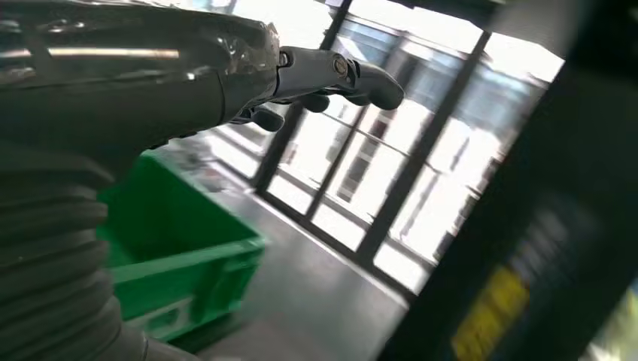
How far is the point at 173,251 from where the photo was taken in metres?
0.444
